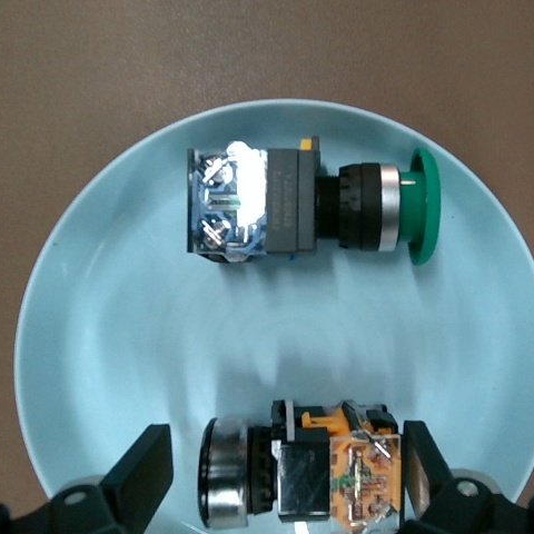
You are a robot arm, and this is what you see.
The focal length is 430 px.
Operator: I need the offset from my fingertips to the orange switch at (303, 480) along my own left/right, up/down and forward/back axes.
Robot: 0.006 m to the right, 0.002 m down and 0.028 m back
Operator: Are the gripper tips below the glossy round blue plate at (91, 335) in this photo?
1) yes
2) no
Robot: 1
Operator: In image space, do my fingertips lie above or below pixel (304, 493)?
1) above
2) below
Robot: 1
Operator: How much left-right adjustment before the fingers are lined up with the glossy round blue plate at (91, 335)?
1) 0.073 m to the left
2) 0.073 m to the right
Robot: 1
